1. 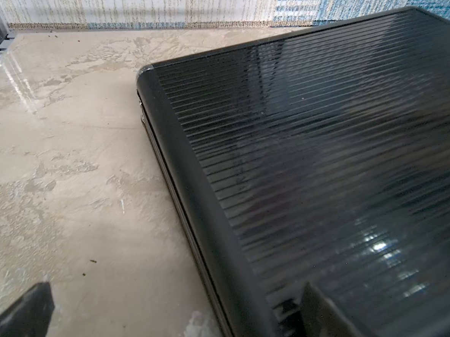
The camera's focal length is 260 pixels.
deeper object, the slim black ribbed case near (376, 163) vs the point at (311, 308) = the slim black ribbed case near (376, 163)
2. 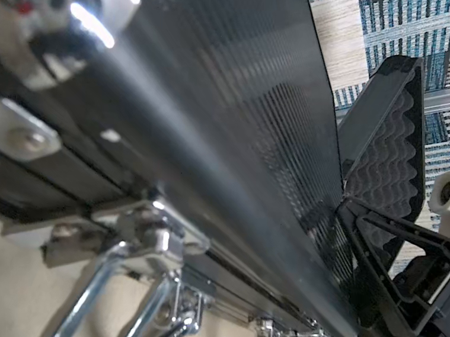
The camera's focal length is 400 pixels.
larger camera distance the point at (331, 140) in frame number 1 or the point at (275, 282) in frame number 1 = the point at (331, 140) in frame number 1
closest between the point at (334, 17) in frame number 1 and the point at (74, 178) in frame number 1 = the point at (74, 178) in frame number 1
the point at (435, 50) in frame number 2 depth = 67.5 centimeters
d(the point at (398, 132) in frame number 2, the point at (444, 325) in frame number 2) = 37.6 centimeters
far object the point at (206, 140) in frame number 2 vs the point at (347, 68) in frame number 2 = the point at (347, 68) in frame number 2
